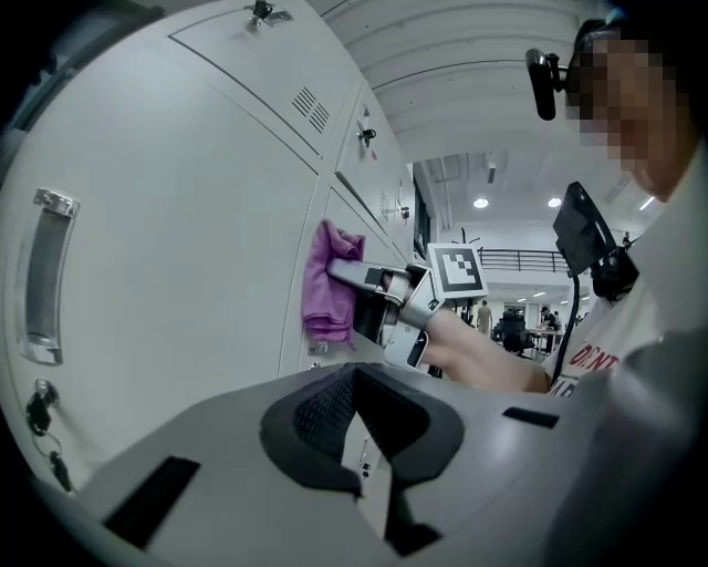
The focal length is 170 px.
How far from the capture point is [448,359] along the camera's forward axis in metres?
0.171

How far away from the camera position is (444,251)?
0.173 m

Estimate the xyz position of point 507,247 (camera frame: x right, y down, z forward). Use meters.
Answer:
(5.317, -1.262, 4.529)

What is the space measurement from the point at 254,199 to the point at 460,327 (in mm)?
257

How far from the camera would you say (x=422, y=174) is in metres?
3.694

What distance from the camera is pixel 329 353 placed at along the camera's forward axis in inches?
10.16

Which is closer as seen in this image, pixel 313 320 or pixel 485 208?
pixel 313 320

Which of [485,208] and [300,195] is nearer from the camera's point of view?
[300,195]

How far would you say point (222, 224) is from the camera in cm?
11.8

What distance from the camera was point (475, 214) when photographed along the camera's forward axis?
4880 millimetres

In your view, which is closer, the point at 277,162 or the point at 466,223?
the point at 277,162

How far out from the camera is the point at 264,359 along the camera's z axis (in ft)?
0.524

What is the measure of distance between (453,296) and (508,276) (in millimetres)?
6872

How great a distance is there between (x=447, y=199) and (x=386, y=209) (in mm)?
5734

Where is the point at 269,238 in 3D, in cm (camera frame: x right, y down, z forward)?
(-8.8, -4.7, 16.1)

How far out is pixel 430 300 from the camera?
159mm

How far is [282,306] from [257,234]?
0.082 meters

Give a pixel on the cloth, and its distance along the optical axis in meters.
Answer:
(326, 281), 0.214 meters
